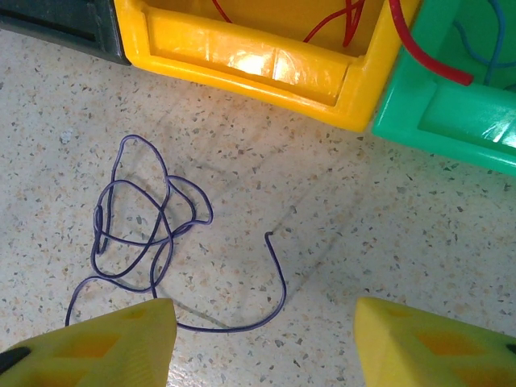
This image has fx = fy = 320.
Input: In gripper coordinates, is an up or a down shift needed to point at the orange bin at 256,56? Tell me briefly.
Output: It's up.
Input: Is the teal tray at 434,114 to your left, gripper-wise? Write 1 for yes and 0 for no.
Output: 0
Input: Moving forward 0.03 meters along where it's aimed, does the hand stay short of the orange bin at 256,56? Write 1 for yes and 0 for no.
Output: 1
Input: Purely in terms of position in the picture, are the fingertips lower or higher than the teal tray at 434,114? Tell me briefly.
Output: The fingertips are lower in the picture.
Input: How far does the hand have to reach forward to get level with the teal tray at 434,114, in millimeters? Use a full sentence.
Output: The remaining forward travel before the fingers are even with the teal tray at 434,114 is 50 millimeters.
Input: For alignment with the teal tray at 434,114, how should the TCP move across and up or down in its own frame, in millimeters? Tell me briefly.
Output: Move the gripper 63 millimeters right and 48 millimeters up.
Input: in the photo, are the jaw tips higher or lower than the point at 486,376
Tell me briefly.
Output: The jaw tips are higher in the photo.
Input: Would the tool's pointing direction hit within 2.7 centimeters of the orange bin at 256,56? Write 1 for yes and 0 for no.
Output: 0
